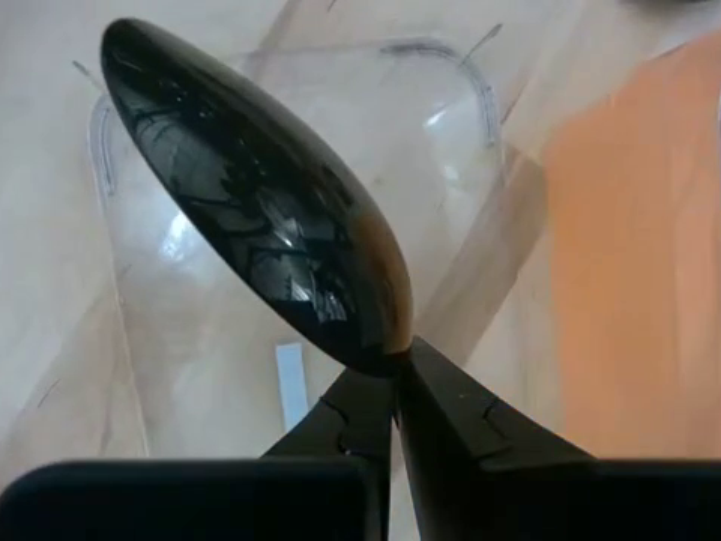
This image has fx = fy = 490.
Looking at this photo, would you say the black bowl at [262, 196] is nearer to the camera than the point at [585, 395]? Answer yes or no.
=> yes
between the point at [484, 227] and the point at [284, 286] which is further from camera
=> the point at [484, 227]
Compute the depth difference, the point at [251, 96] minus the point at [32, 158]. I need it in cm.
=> -8.1 cm
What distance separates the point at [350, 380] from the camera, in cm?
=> 8.1 cm
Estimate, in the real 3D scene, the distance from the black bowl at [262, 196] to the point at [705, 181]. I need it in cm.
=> 21.4 cm
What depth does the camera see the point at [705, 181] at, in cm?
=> 21.0 cm
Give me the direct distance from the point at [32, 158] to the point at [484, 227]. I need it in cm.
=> 16.2 cm
